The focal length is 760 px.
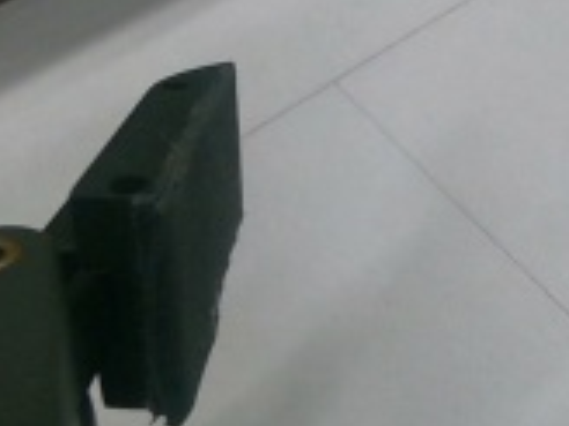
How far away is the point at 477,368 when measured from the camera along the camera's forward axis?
0.140m

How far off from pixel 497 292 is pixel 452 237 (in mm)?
15

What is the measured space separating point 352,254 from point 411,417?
0.114 ft

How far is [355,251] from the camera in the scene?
153 millimetres

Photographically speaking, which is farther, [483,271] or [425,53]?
[425,53]

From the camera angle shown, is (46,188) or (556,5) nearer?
(46,188)

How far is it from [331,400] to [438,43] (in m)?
0.091

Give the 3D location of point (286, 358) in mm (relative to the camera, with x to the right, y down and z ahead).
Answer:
(1, 27, 143)

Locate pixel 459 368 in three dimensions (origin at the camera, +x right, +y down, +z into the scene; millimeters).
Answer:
(33, 30, 140)

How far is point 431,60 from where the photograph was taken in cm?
17.8

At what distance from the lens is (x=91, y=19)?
0.610 feet

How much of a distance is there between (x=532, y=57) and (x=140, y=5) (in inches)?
3.78

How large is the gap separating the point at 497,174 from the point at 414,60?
36 mm

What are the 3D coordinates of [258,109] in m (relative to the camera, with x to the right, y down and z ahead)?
(-0.005, -0.024, 0.172)

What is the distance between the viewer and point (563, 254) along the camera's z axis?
15.0 centimetres

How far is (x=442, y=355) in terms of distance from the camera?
141 mm

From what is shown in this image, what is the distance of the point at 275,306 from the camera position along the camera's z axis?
0.486 feet

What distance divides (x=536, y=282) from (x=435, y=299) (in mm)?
21

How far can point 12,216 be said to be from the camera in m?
0.159

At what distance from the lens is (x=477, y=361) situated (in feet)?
0.461

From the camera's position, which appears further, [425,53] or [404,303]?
[425,53]
